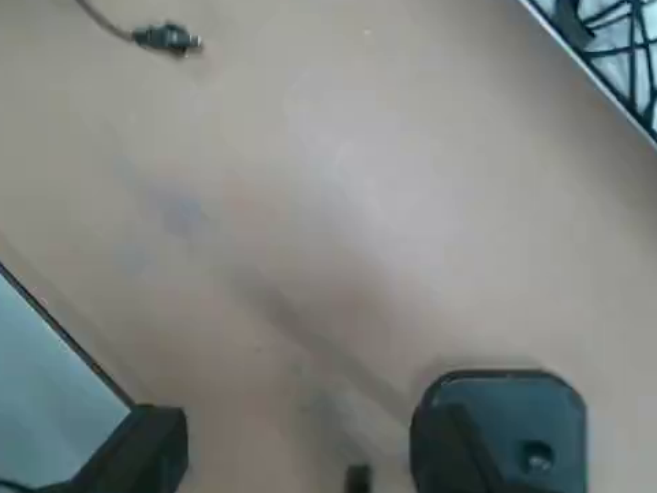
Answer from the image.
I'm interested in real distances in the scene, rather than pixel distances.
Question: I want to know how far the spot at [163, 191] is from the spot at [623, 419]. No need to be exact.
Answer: 401mm

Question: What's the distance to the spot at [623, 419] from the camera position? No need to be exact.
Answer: 402mm

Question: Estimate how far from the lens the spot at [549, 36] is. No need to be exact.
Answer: 399mm

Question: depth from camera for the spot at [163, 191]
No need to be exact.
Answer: 420mm

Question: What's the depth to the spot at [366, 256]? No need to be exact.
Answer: 411mm

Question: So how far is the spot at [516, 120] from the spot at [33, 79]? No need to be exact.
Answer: 383mm

